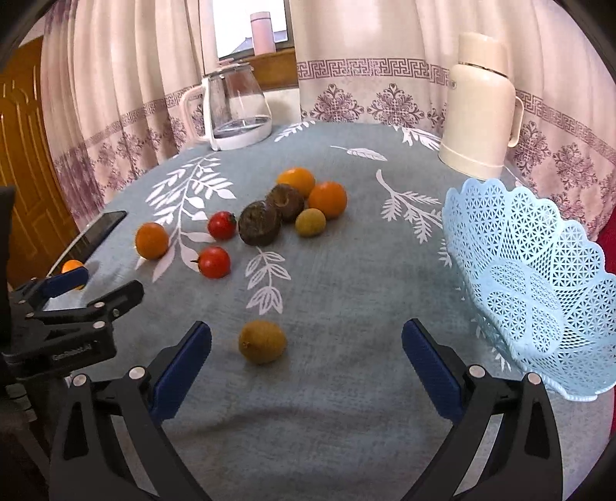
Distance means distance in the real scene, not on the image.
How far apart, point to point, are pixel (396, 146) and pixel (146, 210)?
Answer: Approximately 43.6 cm
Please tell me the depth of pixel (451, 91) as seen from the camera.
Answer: Approximately 25.3 cm
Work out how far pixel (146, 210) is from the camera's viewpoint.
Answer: Approximately 30.0 cm
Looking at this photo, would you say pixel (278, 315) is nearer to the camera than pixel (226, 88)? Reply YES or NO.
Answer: YES
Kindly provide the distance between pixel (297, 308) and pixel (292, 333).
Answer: Approximately 2.0 cm
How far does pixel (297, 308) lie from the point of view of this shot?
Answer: Approximately 16.4 cm
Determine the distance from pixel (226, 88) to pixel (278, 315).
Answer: Approximately 47.7 cm
